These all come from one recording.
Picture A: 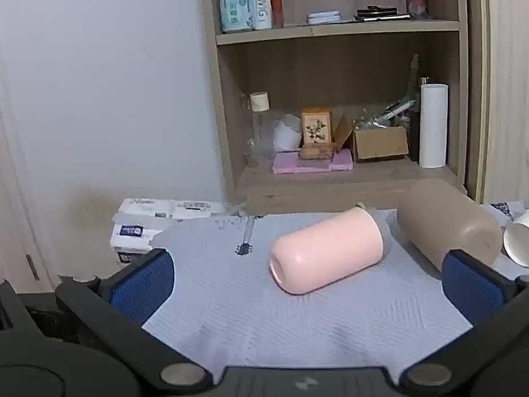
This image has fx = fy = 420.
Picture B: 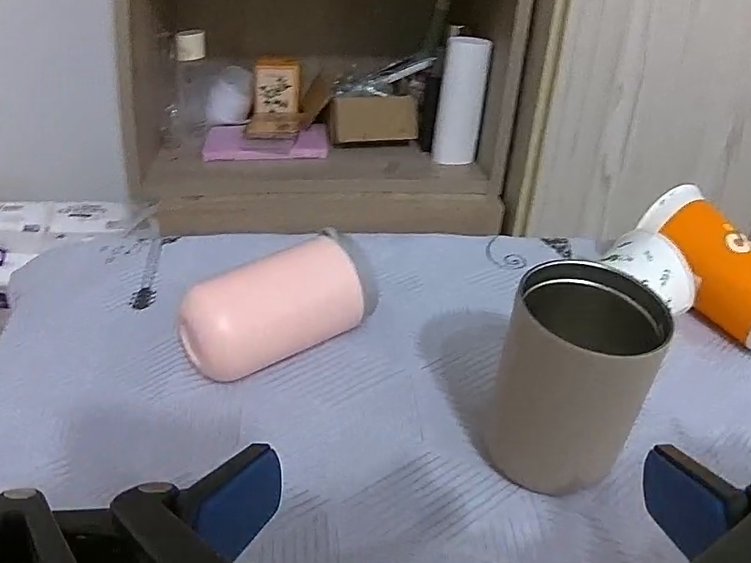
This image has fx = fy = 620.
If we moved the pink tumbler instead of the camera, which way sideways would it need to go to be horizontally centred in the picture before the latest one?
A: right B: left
B: left
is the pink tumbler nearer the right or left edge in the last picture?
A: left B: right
A: left
